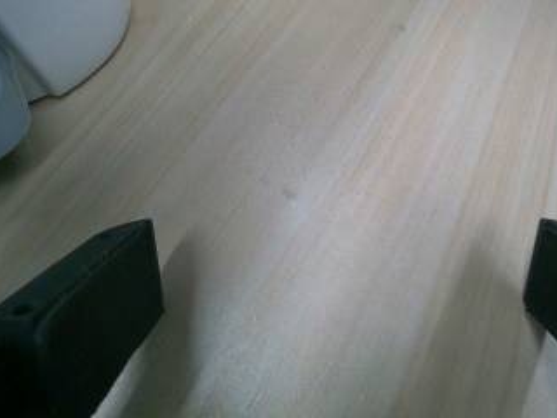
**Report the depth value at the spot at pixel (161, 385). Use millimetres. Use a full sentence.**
The spot at pixel (161, 385) appears at a camera distance of 90 millimetres.

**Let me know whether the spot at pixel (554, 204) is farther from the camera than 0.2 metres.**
no

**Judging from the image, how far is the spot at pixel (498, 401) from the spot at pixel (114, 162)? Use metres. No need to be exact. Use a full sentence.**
A string stretched from the spot at pixel (498, 401) to the spot at pixel (114, 162) would measure 0.12 metres.

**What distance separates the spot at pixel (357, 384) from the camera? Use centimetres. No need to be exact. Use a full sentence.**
From where the picture was taken, the spot at pixel (357, 384) is about 9 centimetres away.

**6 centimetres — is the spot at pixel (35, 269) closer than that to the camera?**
no

